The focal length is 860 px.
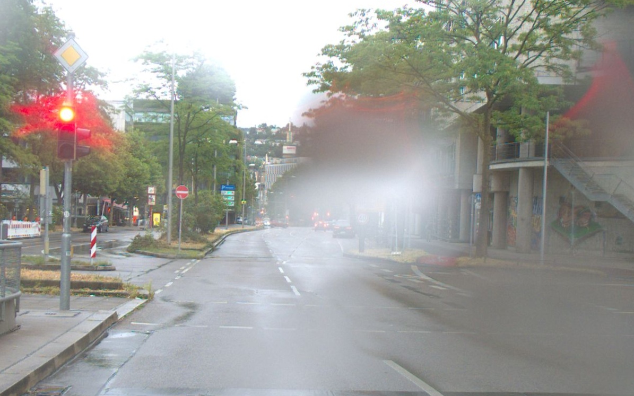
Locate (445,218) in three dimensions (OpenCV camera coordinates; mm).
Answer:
(10656, 1608, 71800)

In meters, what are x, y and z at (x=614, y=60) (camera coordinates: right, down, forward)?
(14.90, -6.58, 44.19)

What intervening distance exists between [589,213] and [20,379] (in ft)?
135

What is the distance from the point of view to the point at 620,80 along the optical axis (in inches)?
1737

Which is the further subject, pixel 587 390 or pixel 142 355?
pixel 142 355

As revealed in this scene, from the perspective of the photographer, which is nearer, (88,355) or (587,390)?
(587,390)

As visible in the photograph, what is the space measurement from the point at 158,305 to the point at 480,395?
941 centimetres

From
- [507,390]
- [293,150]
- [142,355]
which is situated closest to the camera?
[507,390]

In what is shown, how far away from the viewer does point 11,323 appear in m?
10.4

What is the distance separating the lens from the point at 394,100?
4458cm

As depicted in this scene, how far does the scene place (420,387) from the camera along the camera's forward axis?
335 inches

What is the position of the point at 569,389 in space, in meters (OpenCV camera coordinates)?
(2.47, 1.80, 8.49)

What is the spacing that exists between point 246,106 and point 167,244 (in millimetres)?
10353

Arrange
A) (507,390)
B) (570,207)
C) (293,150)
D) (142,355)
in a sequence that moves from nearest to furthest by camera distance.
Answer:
(507,390) → (142,355) → (293,150) → (570,207)

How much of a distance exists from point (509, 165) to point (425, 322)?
35947mm

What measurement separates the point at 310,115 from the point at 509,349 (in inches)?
1496

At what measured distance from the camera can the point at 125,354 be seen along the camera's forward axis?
1026cm

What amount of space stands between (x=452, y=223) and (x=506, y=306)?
168ft

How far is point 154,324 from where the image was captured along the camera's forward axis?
13141 millimetres

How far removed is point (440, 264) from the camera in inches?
1469

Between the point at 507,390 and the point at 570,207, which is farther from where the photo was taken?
the point at 570,207

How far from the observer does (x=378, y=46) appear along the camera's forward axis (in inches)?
1274

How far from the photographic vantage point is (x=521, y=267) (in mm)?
34034
